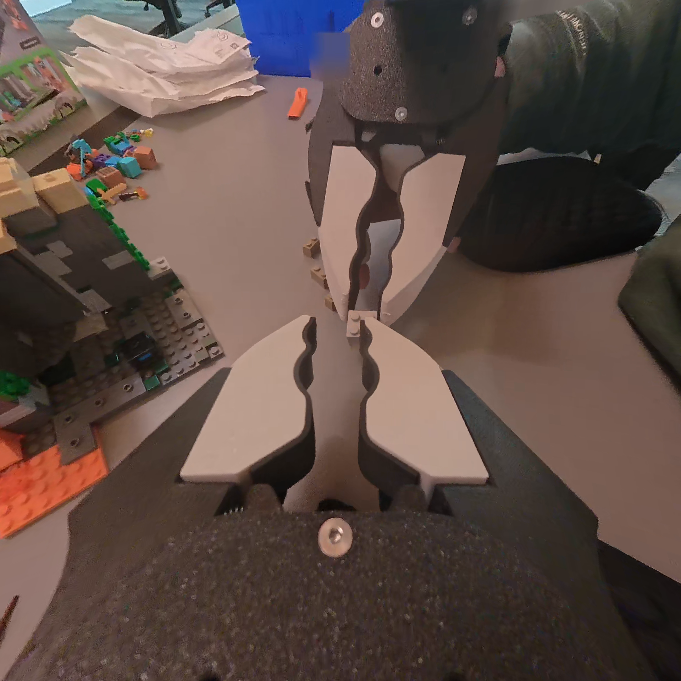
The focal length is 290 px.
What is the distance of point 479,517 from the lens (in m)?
0.056

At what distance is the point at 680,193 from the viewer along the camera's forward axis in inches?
53.00

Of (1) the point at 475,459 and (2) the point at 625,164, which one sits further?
(2) the point at 625,164

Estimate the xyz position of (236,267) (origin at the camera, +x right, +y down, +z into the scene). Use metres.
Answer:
(-0.086, -0.060, 0.236)

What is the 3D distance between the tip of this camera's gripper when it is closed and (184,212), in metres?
0.230

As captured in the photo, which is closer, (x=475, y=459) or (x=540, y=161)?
(x=475, y=459)

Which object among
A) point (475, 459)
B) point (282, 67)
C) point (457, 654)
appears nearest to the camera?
point (457, 654)

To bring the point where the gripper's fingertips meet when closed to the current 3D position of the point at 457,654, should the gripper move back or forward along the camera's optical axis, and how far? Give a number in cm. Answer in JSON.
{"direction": "back", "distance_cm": 10.6}

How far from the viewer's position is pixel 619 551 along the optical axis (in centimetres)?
12.6

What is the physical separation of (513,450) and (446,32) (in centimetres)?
16.9

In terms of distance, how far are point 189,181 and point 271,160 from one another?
3.61 inches

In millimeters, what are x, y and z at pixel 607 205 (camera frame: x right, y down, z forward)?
(227, -115, 243)

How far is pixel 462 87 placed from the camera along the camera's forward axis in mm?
126

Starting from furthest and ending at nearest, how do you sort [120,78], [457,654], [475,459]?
1. [120,78]
2. [475,459]
3. [457,654]

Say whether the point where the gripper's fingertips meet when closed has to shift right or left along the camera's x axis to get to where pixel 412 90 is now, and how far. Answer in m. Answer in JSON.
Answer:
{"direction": "right", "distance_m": 0.035}

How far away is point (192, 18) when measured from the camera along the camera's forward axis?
3.022 m

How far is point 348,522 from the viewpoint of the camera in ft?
0.167

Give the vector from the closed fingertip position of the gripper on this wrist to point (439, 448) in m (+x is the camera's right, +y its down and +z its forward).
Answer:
(0.025, 0.035, -0.075)

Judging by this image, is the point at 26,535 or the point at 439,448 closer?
the point at 439,448

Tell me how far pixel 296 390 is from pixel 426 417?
0.038 m

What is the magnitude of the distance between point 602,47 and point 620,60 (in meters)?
0.018

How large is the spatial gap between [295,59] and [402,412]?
597 mm

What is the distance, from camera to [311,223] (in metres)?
0.266

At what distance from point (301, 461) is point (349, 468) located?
0.093 meters

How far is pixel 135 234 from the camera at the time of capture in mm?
259

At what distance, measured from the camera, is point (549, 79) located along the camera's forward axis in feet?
0.641

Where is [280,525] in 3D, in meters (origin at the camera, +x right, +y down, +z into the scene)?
(-0.011, 0.033, 0.050)
